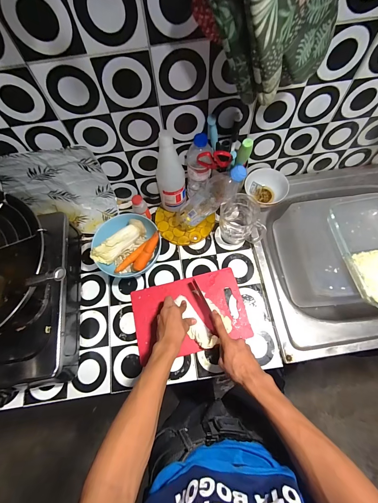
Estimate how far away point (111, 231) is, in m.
0.582
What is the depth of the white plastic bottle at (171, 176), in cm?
60.4
